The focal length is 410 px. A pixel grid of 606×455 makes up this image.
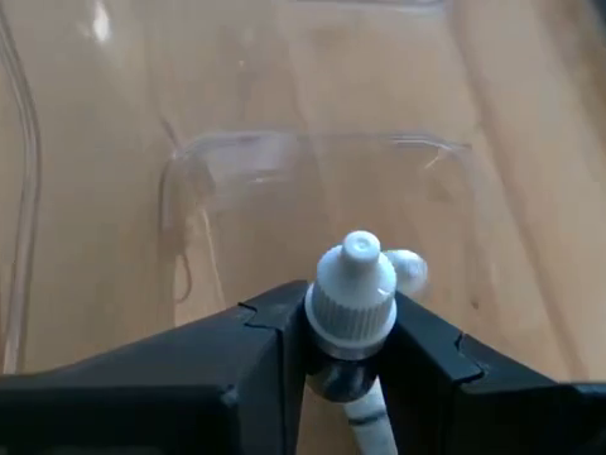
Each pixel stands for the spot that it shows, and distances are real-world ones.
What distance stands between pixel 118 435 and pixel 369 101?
193 millimetres

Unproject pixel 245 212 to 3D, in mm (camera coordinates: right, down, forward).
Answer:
(-25, -6, 181)

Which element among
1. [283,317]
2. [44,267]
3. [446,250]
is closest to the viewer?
[283,317]

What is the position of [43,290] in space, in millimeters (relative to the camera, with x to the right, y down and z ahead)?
(-103, 25, 162)

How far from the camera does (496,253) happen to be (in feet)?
0.625

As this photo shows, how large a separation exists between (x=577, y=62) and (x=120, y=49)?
0.243 meters

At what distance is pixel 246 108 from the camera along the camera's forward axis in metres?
0.196

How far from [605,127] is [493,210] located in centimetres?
8.7

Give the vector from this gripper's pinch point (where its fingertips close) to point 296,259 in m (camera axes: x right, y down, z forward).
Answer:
(-0.014, -0.005, 0.069)

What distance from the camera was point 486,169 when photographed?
0.202 m

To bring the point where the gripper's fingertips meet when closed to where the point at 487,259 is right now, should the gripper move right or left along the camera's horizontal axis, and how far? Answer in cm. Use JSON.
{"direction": "right", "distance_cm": 7.5}

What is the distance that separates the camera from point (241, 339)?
0.064 m

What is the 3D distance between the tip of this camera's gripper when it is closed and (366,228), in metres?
0.082

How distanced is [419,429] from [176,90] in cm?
17.7

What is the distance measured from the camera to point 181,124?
189 millimetres

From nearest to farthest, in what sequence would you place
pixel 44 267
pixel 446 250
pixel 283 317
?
1. pixel 283 317
2. pixel 44 267
3. pixel 446 250

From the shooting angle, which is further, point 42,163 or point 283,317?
point 42,163

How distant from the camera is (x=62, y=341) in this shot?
0.157m

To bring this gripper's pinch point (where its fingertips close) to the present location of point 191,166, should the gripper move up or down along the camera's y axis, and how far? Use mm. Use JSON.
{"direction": "up", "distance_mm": 46}

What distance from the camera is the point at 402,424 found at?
80 mm

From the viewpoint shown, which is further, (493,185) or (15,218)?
(493,185)

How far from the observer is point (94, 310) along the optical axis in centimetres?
16.2

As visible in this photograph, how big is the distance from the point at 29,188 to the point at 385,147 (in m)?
0.159

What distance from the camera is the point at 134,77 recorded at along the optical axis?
7.60 inches

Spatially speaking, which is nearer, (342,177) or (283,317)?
(283,317)

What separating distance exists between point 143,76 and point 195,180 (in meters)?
0.058

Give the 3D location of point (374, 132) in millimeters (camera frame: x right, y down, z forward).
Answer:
(35, -46, 201)
